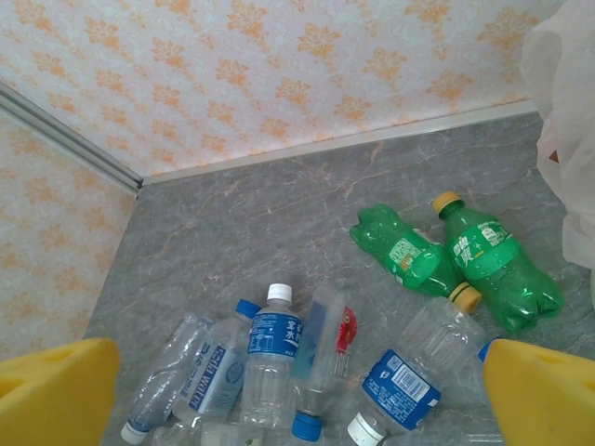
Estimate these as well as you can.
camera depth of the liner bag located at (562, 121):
15.3 centimeters.
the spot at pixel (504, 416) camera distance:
8.5 centimeters.
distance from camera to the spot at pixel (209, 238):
63.5 centimeters.
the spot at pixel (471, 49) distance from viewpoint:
44.2 centimeters.
